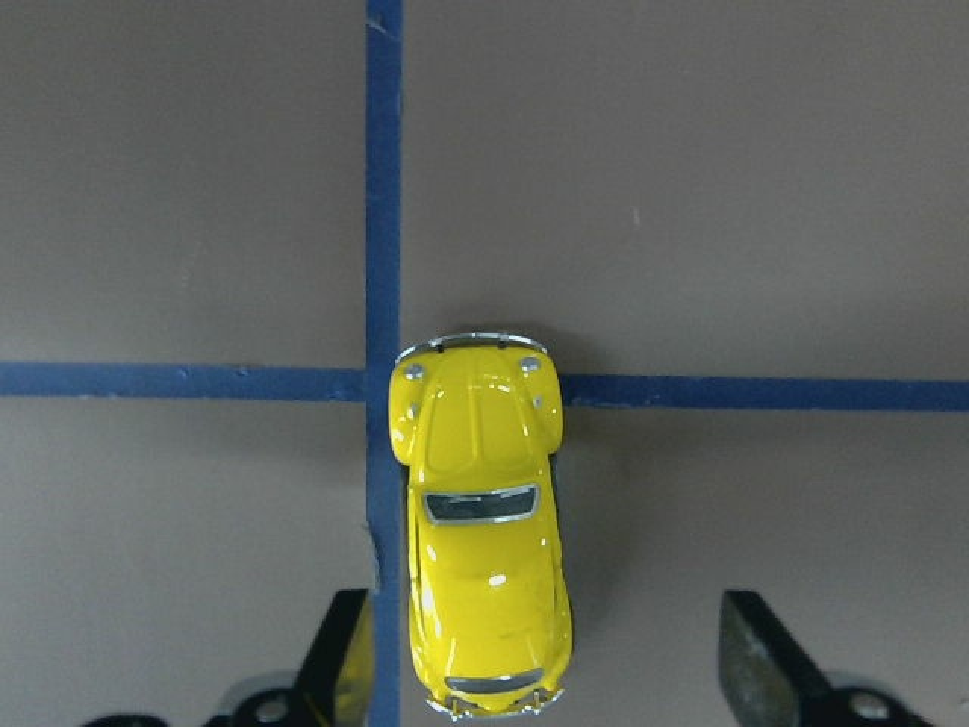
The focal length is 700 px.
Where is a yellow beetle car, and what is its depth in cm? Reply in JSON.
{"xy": [476, 397], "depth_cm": 17.9}
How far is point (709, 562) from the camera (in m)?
0.22
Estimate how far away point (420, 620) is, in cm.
18.2
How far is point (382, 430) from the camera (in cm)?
20.8
